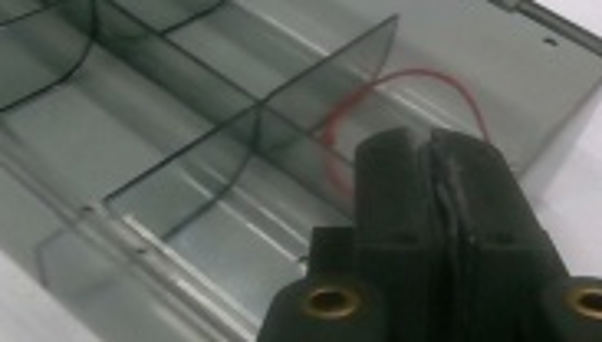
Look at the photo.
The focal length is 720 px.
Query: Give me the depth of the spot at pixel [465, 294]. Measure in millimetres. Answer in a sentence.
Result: The range from the camera to the spot at pixel [465, 294] is 79 millimetres.
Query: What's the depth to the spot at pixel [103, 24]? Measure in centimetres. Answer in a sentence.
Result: The range from the camera to the spot at pixel [103, 24] is 20 centimetres.
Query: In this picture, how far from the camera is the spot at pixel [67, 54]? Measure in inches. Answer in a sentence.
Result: The range from the camera to the spot at pixel [67, 54] is 8 inches.
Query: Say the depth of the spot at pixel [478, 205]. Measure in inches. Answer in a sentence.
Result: The spot at pixel [478, 205] appears at a camera distance of 3 inches.
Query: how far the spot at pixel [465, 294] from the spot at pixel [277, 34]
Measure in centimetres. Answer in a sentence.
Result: The direct distance between the spot at pixel [465, 294] and the spot at pixel [277, 34] works out to 17 centimetres.
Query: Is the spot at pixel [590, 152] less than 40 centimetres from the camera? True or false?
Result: true
